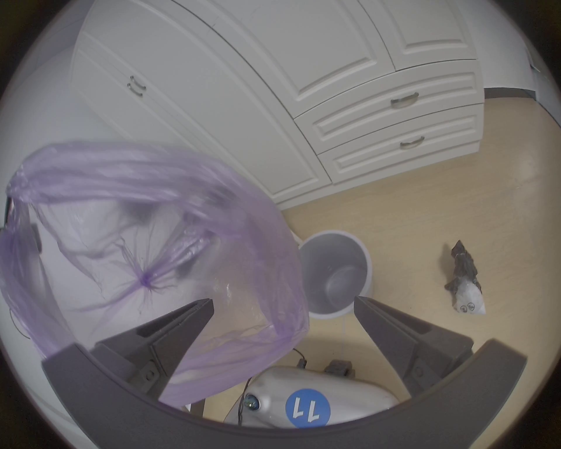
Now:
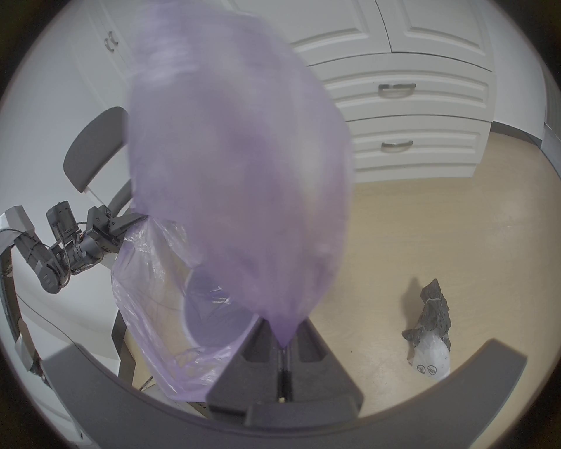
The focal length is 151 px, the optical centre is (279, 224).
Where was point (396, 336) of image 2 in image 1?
[441, 290]
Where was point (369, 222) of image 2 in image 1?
[402, 208]
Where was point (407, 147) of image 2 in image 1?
[420, 142]
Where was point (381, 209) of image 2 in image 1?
[409, 195]
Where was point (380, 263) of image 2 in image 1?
[418, 238]
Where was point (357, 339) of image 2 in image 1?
[412, 298]
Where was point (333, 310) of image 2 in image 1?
[391, 280]
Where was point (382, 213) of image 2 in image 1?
[411, 199]
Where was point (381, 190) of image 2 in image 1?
[406, 179]
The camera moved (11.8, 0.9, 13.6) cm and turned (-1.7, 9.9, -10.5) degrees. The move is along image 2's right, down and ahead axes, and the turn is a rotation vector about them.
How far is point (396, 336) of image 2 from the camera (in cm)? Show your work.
Match in image 1: (441, 290)
Lens distortion: too large to triangulate
Estimated depth ≈ 24.7 cm
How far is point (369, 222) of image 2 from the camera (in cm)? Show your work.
Match in image 1: (402, 208)
Lens distortion: too large to triangulate
Estimated depth ≈ 45.7 cm
